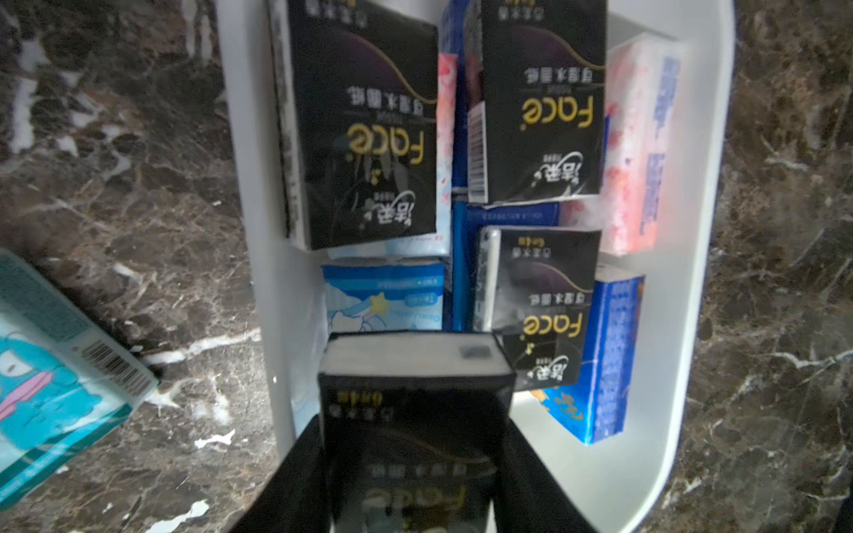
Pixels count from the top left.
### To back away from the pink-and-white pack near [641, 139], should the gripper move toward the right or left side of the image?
left

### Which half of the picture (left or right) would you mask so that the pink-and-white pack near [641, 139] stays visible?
left

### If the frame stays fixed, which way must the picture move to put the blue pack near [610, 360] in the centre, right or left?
left

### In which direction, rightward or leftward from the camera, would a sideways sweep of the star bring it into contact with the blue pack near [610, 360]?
rightward

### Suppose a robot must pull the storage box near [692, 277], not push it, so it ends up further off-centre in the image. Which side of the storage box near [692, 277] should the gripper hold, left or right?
right

